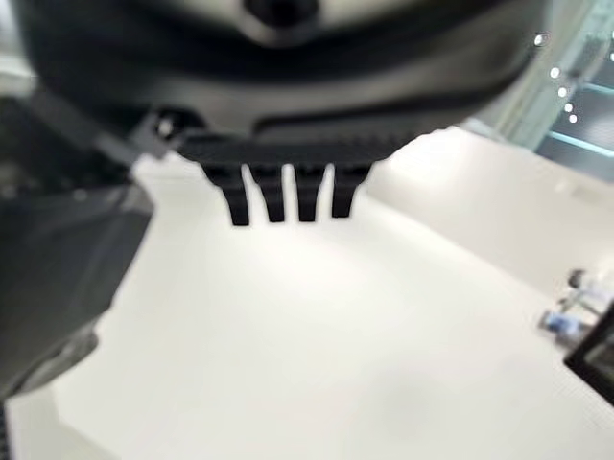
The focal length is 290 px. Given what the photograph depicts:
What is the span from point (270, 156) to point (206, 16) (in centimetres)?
3.4

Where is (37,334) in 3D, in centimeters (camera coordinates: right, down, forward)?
(-6.4, 2.3, 6.9)

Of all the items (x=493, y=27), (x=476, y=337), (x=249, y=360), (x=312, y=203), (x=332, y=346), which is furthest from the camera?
(x=476, y=337)

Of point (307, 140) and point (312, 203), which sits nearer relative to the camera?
point (307, 140)

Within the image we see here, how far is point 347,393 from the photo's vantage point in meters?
0.68

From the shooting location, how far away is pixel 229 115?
0.200 ft

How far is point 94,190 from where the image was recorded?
61 millimetres

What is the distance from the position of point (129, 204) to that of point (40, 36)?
33 millimetres

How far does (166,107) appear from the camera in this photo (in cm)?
6.0

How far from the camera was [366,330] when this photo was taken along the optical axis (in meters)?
0.86

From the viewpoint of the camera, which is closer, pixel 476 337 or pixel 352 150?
pixel 352 150

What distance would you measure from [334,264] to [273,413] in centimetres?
58.5

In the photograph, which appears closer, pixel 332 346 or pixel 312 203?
pixel 312 203

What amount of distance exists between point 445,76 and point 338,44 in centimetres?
2.1

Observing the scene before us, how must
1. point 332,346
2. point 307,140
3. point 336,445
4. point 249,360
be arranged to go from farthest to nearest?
point 332,346
point 249,360
point 336,445
point 307,140

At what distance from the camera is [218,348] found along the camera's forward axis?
2.267 ft

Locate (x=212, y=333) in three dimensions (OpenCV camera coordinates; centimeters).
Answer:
(-23.1, 23.6, 71.7)

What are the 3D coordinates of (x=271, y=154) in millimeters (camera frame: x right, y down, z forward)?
(-9, -21, 74)

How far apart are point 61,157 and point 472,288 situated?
1419 mm

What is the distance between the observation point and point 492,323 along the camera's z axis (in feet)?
3.50

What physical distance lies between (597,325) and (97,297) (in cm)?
83.7

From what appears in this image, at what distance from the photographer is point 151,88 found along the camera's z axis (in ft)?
0.18

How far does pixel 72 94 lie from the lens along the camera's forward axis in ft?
0.18
